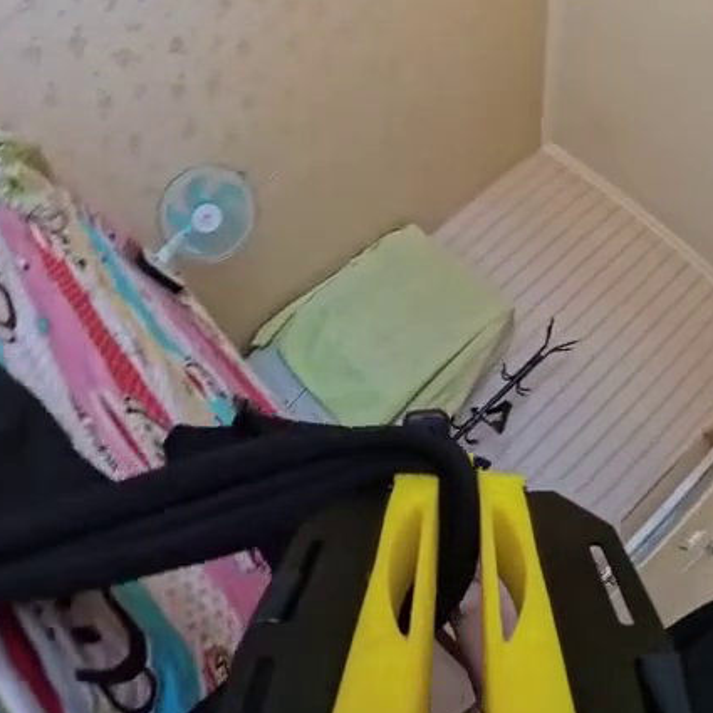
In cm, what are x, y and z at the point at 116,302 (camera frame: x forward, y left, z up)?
(114.2, 59.3, 15.6)

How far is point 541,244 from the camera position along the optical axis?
2.86 meters

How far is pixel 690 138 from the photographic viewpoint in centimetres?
209.9

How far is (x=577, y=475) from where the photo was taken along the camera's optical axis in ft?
7.74

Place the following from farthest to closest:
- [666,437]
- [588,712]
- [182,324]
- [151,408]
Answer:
[666,437], [182,324], [151,408], [588,712]

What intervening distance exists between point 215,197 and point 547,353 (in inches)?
71.46

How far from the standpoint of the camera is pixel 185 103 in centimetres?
161.3

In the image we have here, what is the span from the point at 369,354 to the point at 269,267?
67.6 centimetres

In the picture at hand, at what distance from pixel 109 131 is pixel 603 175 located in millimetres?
2808

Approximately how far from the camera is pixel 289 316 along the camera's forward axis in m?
2.69

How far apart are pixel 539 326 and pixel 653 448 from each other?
97.9 cm

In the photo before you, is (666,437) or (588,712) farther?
(666,437)

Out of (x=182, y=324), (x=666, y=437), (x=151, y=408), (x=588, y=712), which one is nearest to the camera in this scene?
(x=588, y=712)

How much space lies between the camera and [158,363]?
1.05m

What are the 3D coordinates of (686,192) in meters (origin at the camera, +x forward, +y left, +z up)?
(2.354, -1.855, 1.109)

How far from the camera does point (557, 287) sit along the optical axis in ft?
8.97

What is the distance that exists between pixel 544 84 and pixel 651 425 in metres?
2.22

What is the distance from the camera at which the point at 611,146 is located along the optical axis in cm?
264.4

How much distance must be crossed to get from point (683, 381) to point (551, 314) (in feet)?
2.92

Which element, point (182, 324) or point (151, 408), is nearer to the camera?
point (151, 408)

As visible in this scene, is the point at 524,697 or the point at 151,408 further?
the point at 151,408

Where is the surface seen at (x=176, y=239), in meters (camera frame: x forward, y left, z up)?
(1.731, 0.661, 0.447)

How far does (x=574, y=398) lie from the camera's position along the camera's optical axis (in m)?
2.49
